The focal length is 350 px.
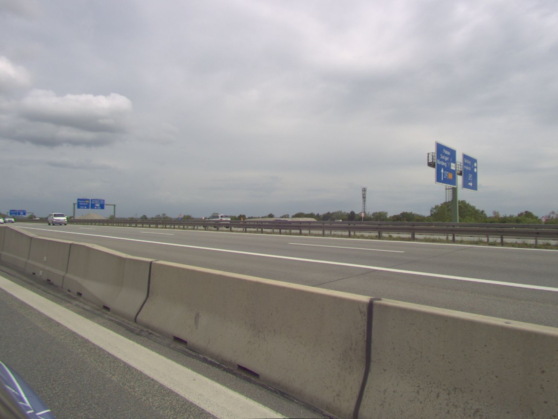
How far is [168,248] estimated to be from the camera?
16127 mm

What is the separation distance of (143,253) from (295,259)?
650 centimetres

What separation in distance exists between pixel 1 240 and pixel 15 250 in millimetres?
2069

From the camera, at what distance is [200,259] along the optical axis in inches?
463

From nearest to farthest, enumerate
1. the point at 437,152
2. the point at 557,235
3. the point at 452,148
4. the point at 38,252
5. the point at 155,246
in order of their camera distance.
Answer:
the point at 38,252
the point at 557,235
the point at 155,246
the point at 437,152
the point at 452,148

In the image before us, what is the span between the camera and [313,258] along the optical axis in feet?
36.9

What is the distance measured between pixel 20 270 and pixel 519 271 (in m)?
12.9

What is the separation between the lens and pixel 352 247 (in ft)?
47.8

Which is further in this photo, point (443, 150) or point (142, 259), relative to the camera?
point (443, 150)

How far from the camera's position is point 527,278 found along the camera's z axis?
7.19 m

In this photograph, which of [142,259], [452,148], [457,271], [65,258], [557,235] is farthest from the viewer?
[452,148]

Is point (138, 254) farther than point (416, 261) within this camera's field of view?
Yes

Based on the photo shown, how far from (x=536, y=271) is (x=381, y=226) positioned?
415 inches

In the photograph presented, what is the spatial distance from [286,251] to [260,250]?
3.72 ft

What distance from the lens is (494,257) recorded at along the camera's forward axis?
10630 millimetres

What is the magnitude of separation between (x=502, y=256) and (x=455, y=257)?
1365mm

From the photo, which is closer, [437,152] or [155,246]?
[155,246]

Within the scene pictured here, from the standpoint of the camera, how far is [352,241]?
17663 millimetres

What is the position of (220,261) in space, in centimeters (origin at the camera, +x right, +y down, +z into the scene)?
(-185, 159, 1109)

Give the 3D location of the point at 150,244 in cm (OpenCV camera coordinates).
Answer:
(-660, 176, 1815)

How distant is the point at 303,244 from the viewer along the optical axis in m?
16.7

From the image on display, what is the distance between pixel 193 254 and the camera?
517 inches

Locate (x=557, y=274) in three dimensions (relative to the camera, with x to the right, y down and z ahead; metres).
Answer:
(6.29, 1.43, 7.64)
